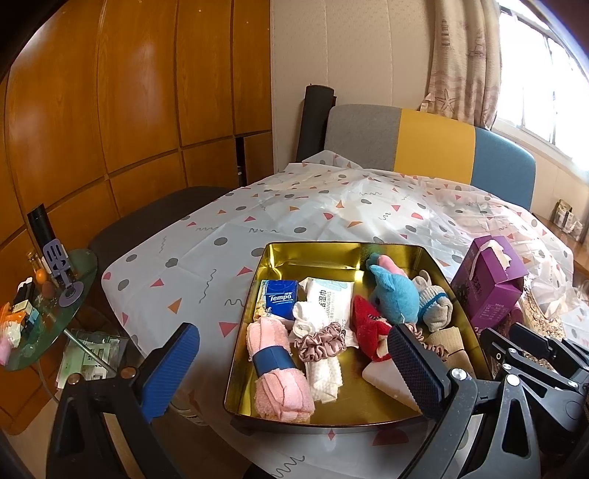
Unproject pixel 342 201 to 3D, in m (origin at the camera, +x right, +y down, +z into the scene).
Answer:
(0.137, -0.153, 0.594)

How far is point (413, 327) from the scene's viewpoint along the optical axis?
23.5 cm

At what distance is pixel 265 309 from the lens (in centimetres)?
28.1

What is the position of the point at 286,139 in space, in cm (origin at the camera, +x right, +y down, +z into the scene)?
(-3.9, -81.6, 141.6)

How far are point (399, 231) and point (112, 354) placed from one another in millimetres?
912

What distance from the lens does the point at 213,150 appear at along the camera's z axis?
1049 mm

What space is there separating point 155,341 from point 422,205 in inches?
29.09

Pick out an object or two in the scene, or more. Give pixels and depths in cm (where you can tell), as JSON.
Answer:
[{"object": "glass side table", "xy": [40, 299]}, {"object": "pink rolled towel", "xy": [275, 372], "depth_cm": 19.4}, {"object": "gold tin tray", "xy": [313, 251], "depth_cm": 38.0}, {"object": "pink scrunchie", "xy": [320, 345], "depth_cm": 21.7}]

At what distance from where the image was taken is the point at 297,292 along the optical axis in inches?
12.31

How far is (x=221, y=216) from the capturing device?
1.954 ft

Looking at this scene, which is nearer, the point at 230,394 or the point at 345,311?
the point at 230,394

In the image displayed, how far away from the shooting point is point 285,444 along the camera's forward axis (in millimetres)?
167

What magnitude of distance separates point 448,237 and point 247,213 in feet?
1.722

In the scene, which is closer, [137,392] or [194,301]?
[137,392]

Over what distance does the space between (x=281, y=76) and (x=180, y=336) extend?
1651mm

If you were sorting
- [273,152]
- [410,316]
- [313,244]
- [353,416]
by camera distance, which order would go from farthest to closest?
[273,152], [313,244], [410,316], [353,416]

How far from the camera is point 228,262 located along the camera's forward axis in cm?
41.8

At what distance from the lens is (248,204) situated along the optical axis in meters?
0.644
